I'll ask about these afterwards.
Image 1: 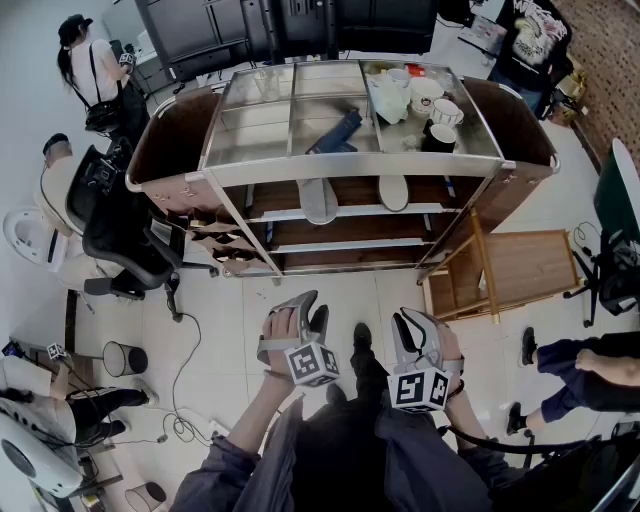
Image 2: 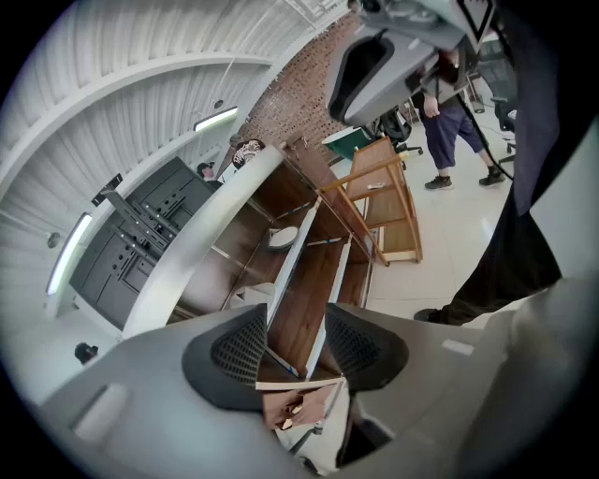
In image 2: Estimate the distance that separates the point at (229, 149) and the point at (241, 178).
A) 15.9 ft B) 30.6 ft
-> A
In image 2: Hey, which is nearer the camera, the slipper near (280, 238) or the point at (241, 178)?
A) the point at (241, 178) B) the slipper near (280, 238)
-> A
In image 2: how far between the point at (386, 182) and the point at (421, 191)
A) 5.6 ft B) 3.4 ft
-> B
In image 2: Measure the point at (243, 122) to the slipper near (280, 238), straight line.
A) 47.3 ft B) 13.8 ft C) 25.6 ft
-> B
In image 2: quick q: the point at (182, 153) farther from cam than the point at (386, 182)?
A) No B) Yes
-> B
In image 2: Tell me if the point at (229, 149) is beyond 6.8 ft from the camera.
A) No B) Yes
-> B
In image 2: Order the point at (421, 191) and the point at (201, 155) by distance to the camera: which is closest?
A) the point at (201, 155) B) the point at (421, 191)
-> B
